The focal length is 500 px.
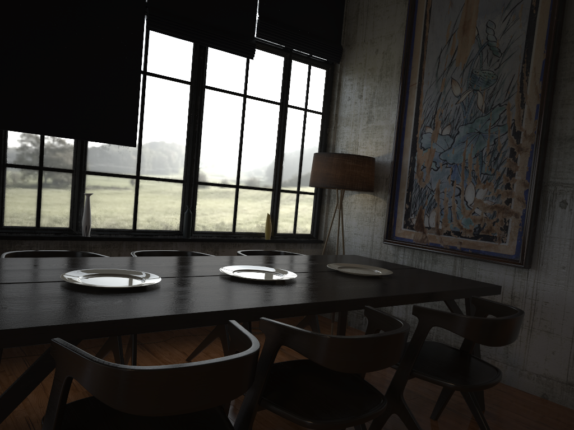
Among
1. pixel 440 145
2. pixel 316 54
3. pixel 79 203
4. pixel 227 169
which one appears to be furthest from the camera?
pixel 316 54

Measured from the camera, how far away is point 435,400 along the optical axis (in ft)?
13.4

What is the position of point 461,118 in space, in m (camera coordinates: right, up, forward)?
(1.73, 1.12, 4.95)

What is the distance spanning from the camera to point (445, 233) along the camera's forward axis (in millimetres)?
5061

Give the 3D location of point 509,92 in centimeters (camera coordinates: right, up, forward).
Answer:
(205, 128, 456)

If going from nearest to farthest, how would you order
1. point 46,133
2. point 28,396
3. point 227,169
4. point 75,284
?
point 75,284 → point 28,396 → point 46,133 → point 227,169

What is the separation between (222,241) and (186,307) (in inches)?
127

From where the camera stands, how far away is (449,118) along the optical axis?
16.6 feet

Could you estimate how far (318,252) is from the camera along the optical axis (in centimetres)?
650

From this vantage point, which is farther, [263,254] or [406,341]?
[263,254]

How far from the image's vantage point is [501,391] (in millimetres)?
4411

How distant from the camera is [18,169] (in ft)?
14.3

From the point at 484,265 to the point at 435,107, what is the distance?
171cm

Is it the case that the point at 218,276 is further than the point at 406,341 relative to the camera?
Yes

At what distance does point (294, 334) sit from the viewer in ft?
7.19

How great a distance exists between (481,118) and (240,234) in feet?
9.39

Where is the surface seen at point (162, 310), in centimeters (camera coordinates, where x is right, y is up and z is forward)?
(-56, -36, 224)

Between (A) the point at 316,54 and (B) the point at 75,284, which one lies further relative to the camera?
(A) the point at 316,54

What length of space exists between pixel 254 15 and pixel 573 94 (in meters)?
3.32

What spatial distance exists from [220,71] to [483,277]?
3488 millimetres

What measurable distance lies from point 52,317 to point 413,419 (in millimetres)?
2074

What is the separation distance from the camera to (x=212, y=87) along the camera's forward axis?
539 cm

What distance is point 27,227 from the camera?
444cm
